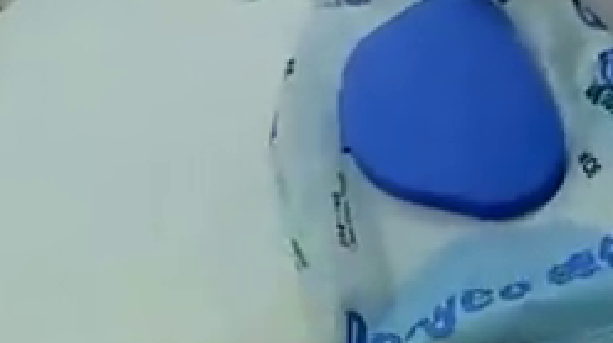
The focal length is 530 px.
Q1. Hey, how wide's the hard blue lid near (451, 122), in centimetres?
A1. 7.1 cm

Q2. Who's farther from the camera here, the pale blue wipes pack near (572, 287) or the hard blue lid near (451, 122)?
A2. the hard blue lid

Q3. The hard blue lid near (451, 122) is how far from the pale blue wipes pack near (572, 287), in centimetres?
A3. 7.6 cm

